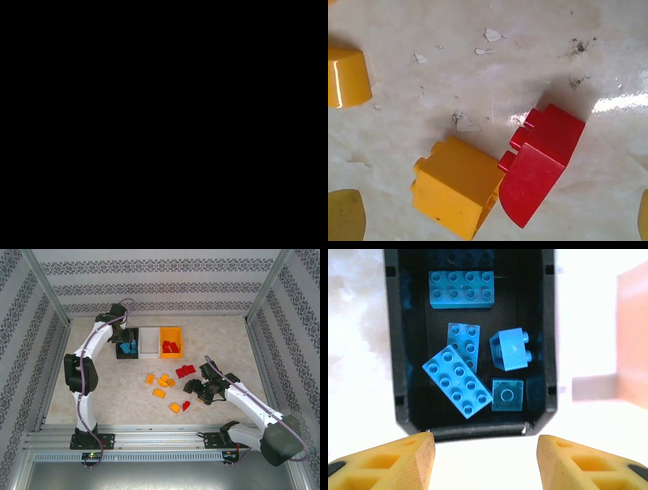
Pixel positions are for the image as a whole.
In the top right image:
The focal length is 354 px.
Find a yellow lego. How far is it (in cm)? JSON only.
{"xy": [454, 185], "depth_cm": 17.5}
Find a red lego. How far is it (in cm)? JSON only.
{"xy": [539, 164], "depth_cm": 14.2}
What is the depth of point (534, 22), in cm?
15.3
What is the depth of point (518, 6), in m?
0.153
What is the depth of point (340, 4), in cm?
20.0
